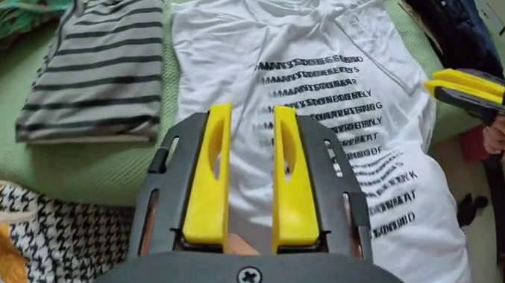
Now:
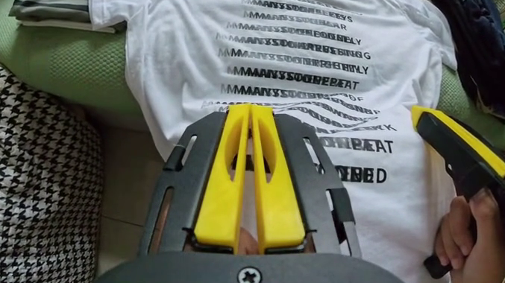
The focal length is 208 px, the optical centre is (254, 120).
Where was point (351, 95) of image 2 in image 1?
[373, 149]
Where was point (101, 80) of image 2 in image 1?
hidden
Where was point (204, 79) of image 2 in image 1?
[251, 167]
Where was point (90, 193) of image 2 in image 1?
hidden
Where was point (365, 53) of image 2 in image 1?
[377, 104]
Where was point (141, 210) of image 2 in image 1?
hidden
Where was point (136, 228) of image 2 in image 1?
hidden
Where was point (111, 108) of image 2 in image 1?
hidden
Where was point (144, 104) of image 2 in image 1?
hidden
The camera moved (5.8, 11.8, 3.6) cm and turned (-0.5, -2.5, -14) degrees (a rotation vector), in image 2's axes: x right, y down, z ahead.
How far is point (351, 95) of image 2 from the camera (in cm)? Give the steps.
Same point in image 1: (373, 149)
Lens distortion: too large to triangulate
Depth ~ 25.9 cm
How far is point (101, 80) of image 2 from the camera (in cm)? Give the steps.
Same point in image 1: hidden, so can't triangulate
Depth ~ 24.9 cm
